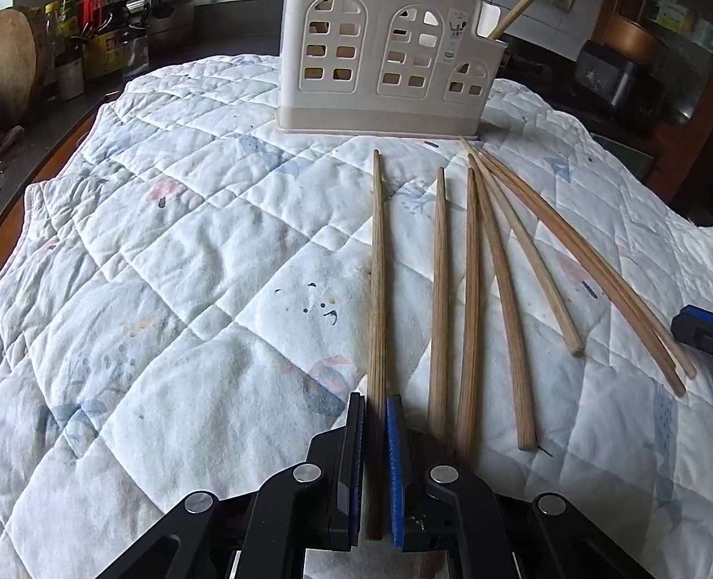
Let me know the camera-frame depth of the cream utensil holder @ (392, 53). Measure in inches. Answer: Somewhere near 8.9 in.
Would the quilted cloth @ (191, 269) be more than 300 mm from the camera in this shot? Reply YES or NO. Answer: NO
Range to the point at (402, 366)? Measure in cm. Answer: Its depth is about 13.8 cm.
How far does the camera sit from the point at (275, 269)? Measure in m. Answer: About 0.165 m.
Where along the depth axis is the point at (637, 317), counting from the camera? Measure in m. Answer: It's roughly 0.169 m from the lens.
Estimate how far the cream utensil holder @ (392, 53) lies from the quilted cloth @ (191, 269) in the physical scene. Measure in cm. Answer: Close to 21.4 cm.
